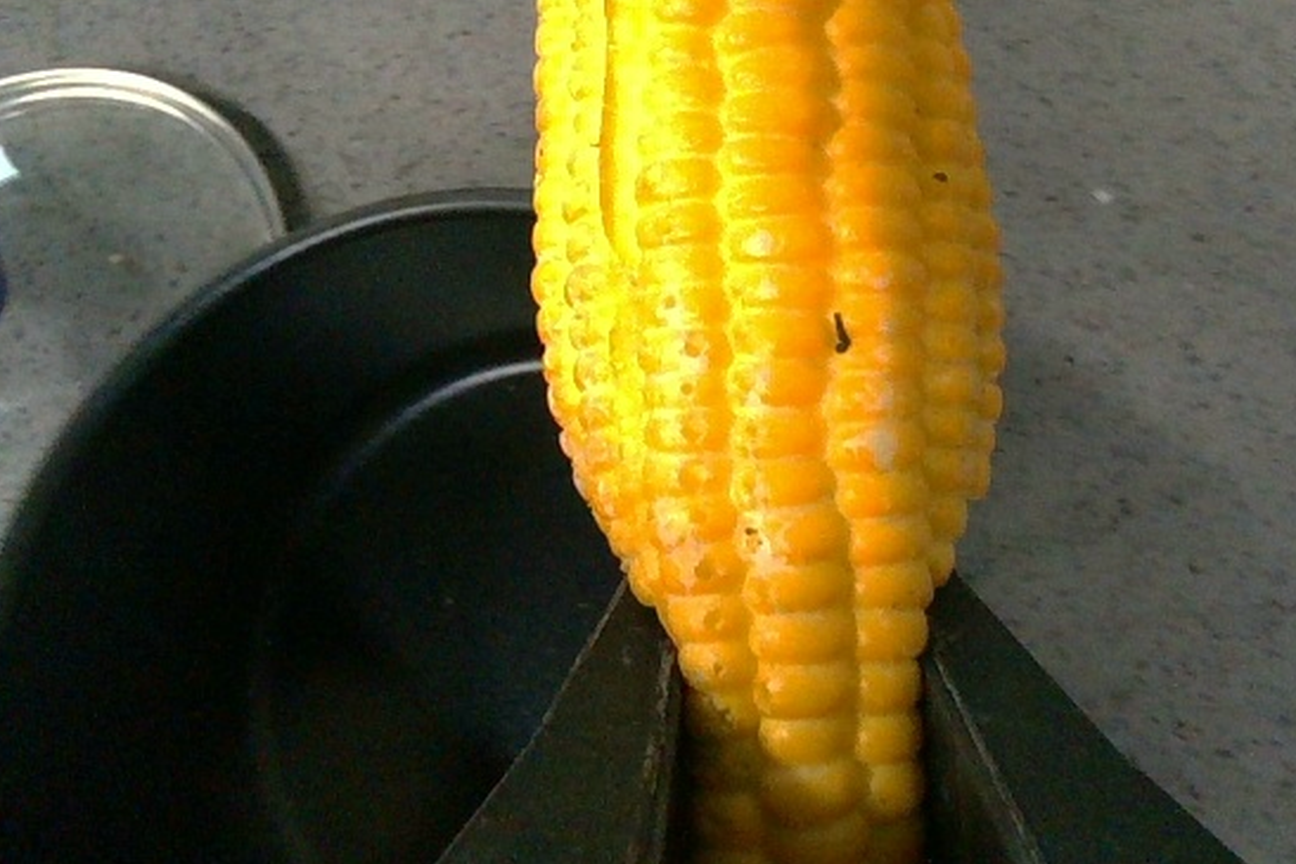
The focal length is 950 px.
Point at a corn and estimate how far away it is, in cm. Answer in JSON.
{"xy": [764, 285], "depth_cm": 7.6}
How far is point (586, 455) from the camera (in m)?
0.085
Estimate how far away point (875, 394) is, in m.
0.076
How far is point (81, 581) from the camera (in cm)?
18.2
